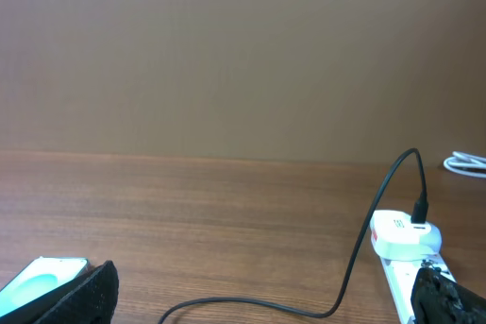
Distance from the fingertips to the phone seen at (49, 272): 0.351 metres.
